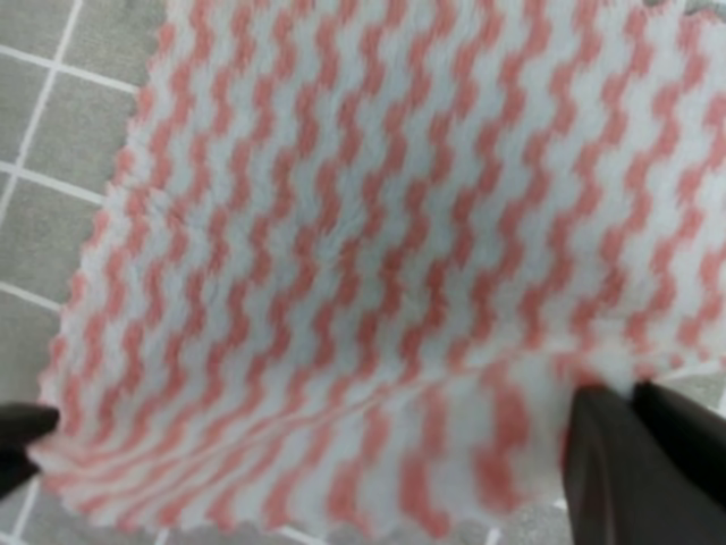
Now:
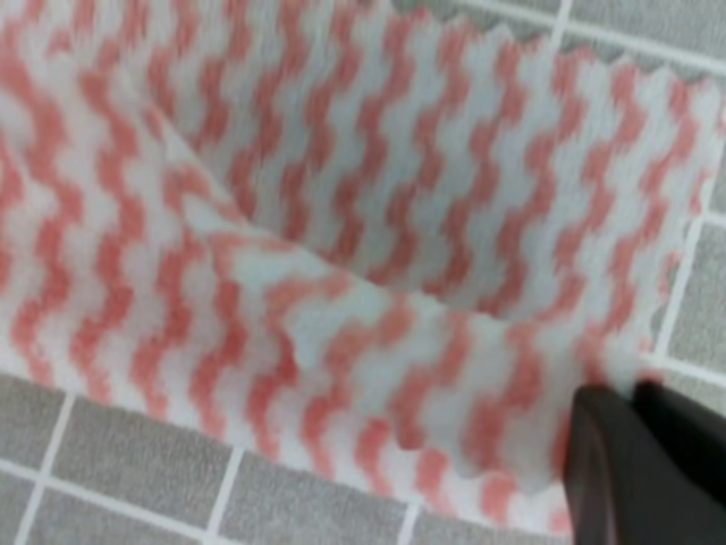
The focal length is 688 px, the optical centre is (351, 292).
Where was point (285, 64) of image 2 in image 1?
[434, 25]
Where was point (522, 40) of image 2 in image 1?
[649, 1]
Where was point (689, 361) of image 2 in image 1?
out of view
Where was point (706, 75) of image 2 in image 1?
out of view
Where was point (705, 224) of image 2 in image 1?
out of view
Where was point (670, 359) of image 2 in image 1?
out of view
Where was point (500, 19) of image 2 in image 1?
out of view
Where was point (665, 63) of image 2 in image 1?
out of view
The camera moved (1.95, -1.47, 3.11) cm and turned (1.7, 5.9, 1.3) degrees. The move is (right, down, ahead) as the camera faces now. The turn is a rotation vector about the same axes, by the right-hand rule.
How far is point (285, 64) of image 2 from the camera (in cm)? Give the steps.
In image 1: (434, 25)
Lens distortion: small
With the camera's turn undone = (434, 25) rotated by (-1.7, -5.9, -1.3) degrees = (357, 49)
Disparity in x = 357 - 285 = 72 px
Pixels from centre = 357 - 351 = 6 px
Depth = (focal length × move right - pixels from centre × move ahead) / disparity = (688 × 1.95 - 6 × 3.11) / 72 = (1341.6 - 18.66) / 72 = 1322.94 / 72 = 18.4 cm
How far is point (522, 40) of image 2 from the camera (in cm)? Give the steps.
In image 1: (649, 1)
Lens distortion: small
With the camera's turn undone = (649, 1) rotated by (-1.7, -5.9, -1.3) degrees = (559, 29)
Disparity in x = 559 - 522 = 37 px
Pixels from centre = 559 - 351 = 208 px
Depth = (focal length × move right - pixels from centre × move ahead) / disparity = (688 × 1.95 - 208 × 3.11) / 37 = (1341.6 - 646.88) / 37 = 694.72 / 37 = 18.8 cm
